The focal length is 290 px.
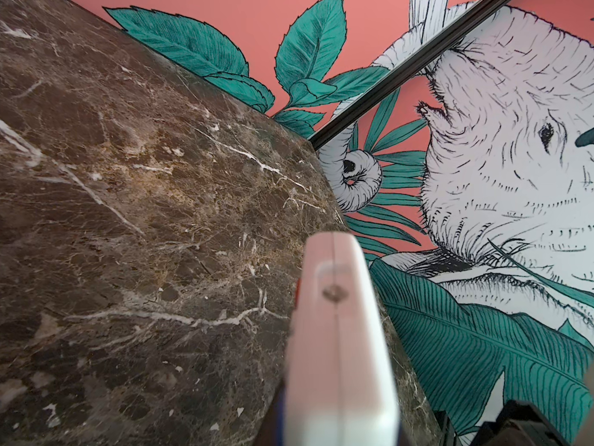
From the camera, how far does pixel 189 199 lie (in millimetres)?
353

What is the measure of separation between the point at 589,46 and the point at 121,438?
91.7 centimetres

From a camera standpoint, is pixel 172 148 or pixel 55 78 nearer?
pixel 55 78

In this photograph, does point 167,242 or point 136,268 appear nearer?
point 136,268

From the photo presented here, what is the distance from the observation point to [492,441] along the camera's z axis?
0.225ft

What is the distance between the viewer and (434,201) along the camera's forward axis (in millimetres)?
682

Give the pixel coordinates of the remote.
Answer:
(338, 353)

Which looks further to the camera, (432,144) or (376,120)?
(376,120)

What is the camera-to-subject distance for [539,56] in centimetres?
56.8

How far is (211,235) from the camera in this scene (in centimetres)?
35.4

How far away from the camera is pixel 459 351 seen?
0.64 meters

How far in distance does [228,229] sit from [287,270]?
0.358 ft

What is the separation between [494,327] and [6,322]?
2.463 ft

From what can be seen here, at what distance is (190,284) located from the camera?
30.2 cm

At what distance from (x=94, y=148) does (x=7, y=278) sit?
132mm

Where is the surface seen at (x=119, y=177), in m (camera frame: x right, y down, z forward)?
(-0.169, -0.042, 0.299)

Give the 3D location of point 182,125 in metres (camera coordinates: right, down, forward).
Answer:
(-0.152, -0.125, 0.406)

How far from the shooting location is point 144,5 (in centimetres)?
42.1
